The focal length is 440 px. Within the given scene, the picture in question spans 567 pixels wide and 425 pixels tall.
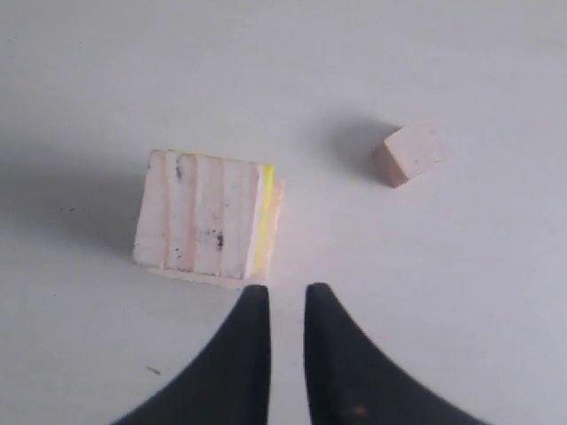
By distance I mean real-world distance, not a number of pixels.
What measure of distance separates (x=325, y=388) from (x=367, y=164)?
0.319 m

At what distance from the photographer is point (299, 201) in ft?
1.251

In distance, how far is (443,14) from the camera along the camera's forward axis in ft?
1.347

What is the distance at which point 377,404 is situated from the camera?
0.065 meters

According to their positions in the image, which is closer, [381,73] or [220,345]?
[220,345]

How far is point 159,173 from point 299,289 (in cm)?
21.3

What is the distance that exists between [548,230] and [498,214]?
0.147 ft

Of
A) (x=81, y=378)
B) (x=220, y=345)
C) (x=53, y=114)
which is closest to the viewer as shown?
(x=220, y=345)

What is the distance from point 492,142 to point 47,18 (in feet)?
1.370

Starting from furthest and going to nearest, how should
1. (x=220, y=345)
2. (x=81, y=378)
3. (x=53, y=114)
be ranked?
(x=53, y=114) > (x=81, y=378) > (x=220, y=345)

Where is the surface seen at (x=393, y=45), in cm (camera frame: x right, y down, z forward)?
(10.3, -13.9, 40.5)

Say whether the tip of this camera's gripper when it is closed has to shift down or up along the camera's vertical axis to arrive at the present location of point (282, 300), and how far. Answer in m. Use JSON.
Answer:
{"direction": "down", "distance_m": 0.054}

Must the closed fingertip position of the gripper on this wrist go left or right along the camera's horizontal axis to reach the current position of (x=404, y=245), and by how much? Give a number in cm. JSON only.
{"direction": "right", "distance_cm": 10.4}

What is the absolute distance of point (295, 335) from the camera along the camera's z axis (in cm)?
36.4

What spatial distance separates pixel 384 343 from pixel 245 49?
0.938 feet

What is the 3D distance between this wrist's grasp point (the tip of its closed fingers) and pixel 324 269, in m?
0.257

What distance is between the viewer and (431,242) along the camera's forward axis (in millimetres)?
378

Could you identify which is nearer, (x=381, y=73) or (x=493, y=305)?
(x=493, y=305)

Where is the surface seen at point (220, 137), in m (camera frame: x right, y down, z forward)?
(-0.055, -0.052, 0.388)

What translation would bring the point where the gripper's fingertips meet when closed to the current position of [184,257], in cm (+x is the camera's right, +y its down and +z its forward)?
(-4.2, -0.8, 6.2)

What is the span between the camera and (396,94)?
15.68 inches

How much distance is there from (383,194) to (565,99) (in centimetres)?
19.0

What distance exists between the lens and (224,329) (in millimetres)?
91

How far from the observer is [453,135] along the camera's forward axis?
0.393m

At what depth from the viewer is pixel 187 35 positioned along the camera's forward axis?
402 millimetres

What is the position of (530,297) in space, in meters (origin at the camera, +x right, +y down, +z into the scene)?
(0.210, 0.086, 0.373)

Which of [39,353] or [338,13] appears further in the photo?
[338,13]
